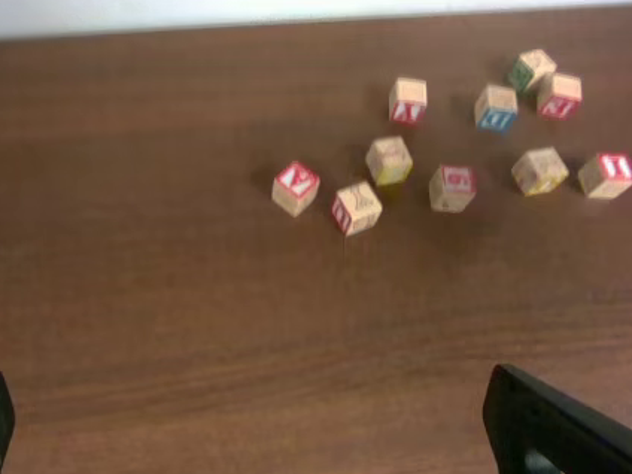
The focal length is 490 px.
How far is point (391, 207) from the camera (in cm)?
45.4
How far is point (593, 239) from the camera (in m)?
0.448
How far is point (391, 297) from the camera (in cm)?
41.0
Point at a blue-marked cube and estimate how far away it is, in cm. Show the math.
Position in the image: (497, 103)
Endpoints: (475, 103), (516, 112)
Size in pixels = √((516 − 475)² + (112 − 103)²) = 42 px
True size ≈ 4.0 cm
Distance = focal length × true size ÷ size in pixels = 490 × 4.0 ÷ 42 = 46.7 cm
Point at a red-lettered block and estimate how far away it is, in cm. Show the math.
Position in the image: (295, 182)
Endpoints: (281, 206), (308, 170)
Size in pixels = √((308 − 281)² + (206 − 170)²) = 45 px
True size ≈ 4.0 cm
Distance = focal length × true size ÷ size in pixels = 490 × 4.0 ÷ 45 = 43.6 cm
